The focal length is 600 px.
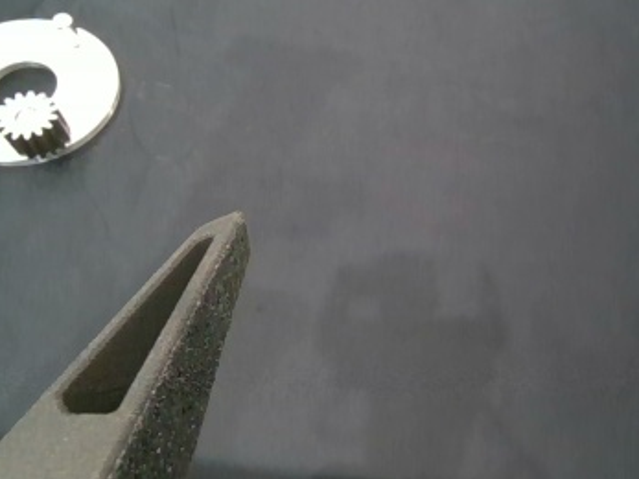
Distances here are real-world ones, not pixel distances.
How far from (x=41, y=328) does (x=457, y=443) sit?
286 mm

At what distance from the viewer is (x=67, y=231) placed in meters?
0.46

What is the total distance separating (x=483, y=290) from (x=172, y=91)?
29.5 centimetres

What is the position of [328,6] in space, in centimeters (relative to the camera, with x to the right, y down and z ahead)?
(1.0, -21.0, 55.2)

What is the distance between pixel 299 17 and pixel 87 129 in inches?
7.95

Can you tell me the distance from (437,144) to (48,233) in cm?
29.5

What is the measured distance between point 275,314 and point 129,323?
331 mm

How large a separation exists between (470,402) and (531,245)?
0.432ft

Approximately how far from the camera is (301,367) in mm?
409

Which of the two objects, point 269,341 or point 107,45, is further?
point 107,45

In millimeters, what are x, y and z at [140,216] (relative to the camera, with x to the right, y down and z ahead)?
(-127, -16, 463)

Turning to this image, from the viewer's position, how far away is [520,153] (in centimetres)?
47.9

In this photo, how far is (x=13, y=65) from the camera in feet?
1.69

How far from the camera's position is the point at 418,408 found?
1.290 feet

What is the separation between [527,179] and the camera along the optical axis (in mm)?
468

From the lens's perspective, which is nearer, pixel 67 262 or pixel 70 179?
pixel 67 262

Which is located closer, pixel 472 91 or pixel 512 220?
pixel 512 220

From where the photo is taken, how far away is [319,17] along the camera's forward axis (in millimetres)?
547

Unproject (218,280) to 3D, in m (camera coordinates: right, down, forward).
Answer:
(-0.017, 0.008, 0.111)

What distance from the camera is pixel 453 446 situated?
0.38 metres

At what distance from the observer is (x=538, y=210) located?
17.92 inches

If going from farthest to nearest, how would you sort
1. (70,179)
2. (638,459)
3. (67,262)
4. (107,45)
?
(107,45)
(70,179)
(67,262)
(638,459)

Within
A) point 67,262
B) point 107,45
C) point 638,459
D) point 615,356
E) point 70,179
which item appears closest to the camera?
point 638,459
